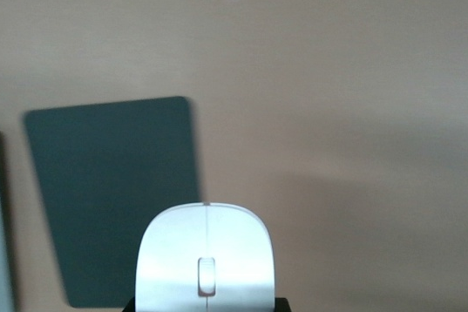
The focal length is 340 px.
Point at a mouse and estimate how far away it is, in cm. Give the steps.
Position in the image: (206, 271)
Endpoints: (136, 302), (274, 302)
Span in pixels = 274 - 136 = 138 px
Real span: about 5.6 cm
Distance from the camera = focal length * real span / span in pixels = 340 * 5.6 / 138 = 13.8 cm
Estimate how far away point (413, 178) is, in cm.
28.6
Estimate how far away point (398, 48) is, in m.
0.26
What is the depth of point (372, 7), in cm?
25.4
